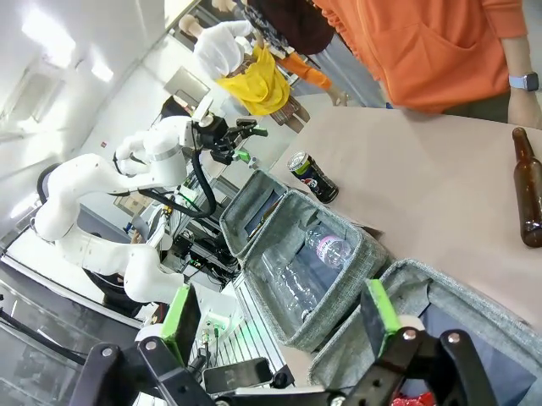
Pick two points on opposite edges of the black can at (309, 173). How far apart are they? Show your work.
Real size ≈ 14.2 cm
Edges: (292, 156), (334, 197)
Size in pixels = sqrt((334 - 292)^2 + (197 - 156)^2) = 59 px
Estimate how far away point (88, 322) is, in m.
3.033
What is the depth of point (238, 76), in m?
2.298
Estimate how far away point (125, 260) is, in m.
0.870
